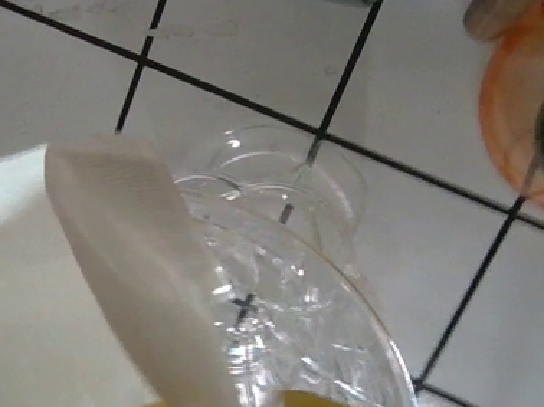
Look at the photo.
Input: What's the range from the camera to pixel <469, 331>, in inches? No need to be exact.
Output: 12 inches.
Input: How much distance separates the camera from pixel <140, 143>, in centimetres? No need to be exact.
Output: 29 centimetres.
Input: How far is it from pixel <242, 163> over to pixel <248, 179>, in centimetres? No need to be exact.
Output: 1 centimetre.
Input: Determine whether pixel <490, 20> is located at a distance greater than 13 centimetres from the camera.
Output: Yes.
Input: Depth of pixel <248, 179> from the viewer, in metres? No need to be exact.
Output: 0.30 metres.
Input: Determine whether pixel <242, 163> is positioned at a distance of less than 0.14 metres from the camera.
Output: No.
